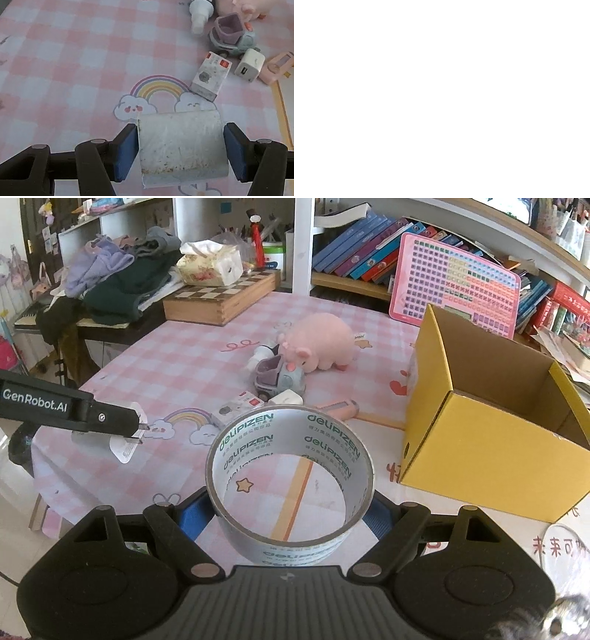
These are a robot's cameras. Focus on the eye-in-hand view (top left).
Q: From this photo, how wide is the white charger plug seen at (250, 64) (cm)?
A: Approximately 2.7 centimetres
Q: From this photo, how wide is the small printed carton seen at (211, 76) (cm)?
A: Approximately 3.0 centimetres
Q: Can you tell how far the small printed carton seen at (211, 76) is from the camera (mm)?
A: Approximately 297 millimetres
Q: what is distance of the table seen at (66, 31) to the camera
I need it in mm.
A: Approximately 310 millimetres
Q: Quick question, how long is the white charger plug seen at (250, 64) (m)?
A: Approximately 0.038 metres
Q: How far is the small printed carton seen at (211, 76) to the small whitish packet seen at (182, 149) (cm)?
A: Approximately 16.4 centimetres
